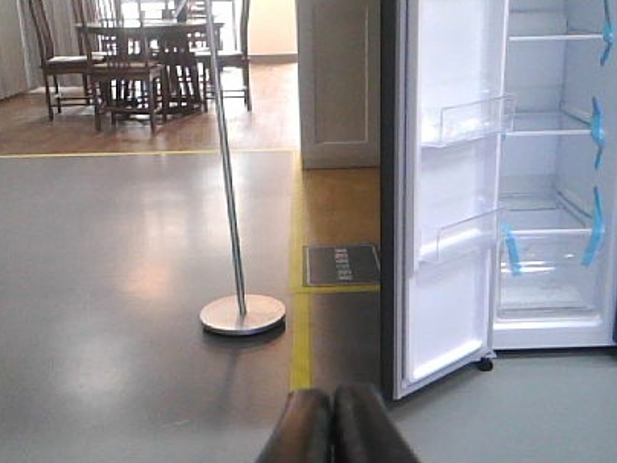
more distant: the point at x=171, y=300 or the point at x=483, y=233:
the point at x=171, y=300
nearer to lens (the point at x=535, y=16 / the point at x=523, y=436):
the point at x=523, y=436
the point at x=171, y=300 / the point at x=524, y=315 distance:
1.18 metres
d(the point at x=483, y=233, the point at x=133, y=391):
1.00 metres
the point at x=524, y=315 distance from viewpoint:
2.13 metres
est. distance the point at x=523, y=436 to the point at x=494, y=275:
0.41 metres
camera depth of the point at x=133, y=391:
2.01 metres
